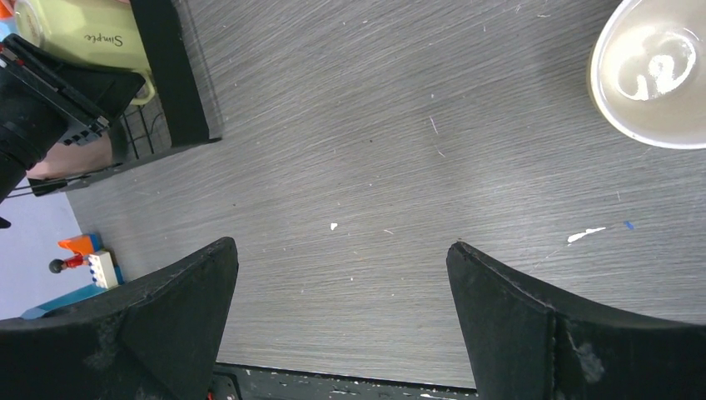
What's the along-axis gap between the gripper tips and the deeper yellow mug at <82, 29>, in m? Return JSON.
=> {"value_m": 0.267}
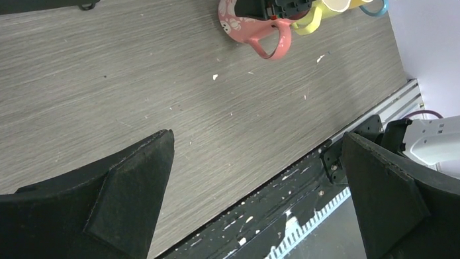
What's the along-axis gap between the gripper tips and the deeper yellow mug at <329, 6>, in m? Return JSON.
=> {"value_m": 0.298}
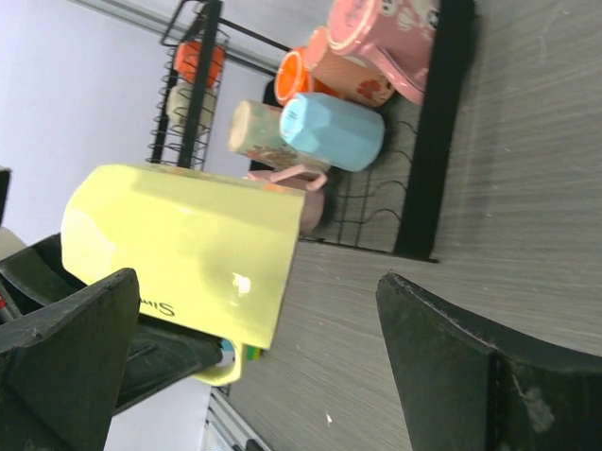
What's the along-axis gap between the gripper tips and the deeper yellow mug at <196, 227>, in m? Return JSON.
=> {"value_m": 0.033}
